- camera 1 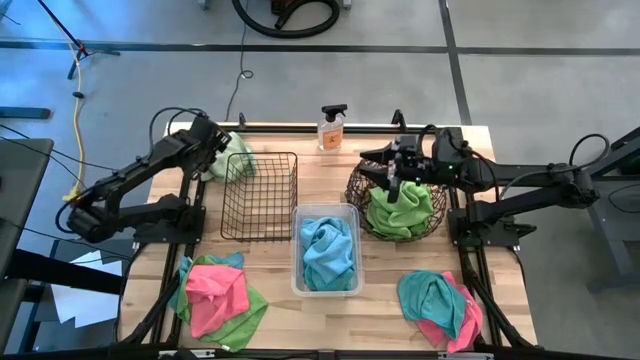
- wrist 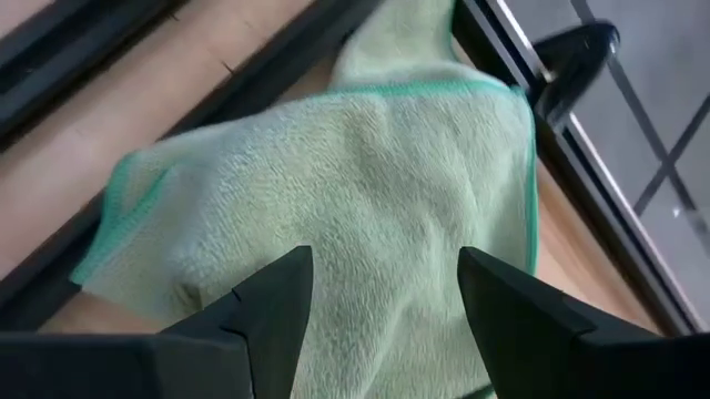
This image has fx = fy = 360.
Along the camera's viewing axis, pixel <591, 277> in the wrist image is 28.9 centimeters out.
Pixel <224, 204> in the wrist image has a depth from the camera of 11.9 centimeters.
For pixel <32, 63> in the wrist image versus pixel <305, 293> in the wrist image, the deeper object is pixel <32, 63> in the wrist image.
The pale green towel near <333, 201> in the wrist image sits 14.0 centimeters from the camera.
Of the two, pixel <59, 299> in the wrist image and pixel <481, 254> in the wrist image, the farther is pixel <59, 299> in the wrist image.
